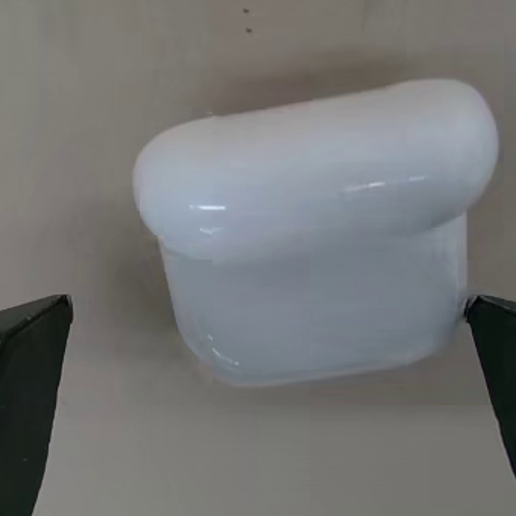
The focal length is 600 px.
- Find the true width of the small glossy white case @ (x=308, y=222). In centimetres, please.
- 4.2 cm
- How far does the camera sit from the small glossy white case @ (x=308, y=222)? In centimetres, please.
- 7.7 cm
